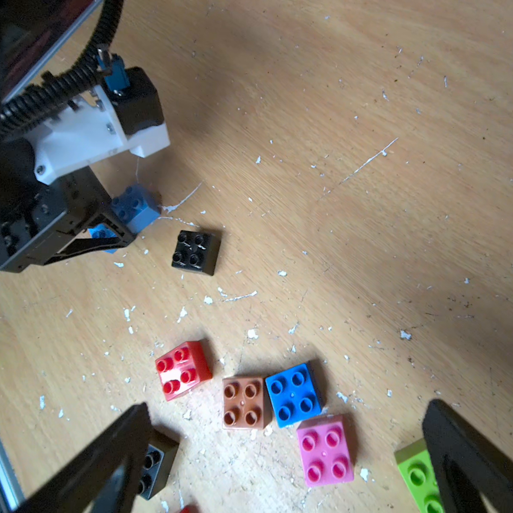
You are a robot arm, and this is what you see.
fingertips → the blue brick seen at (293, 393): 110 millimeters.
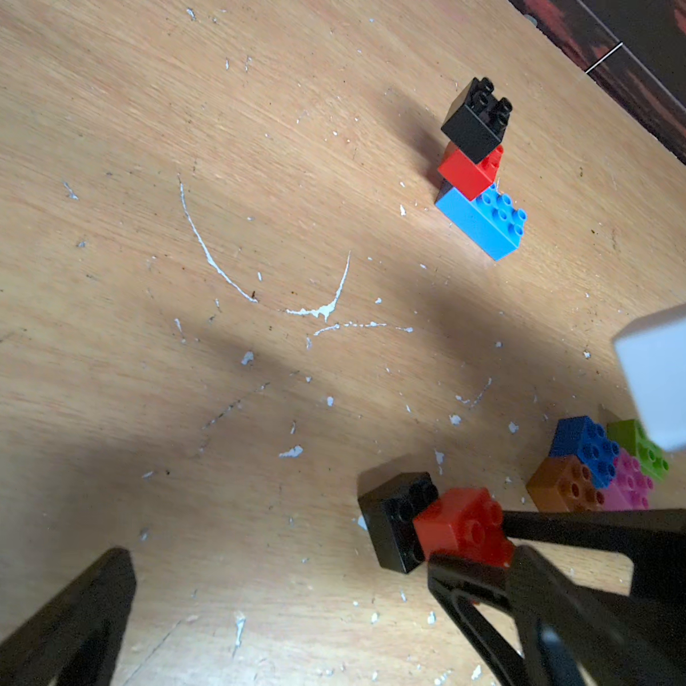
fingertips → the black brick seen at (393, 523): 83 millimeters.
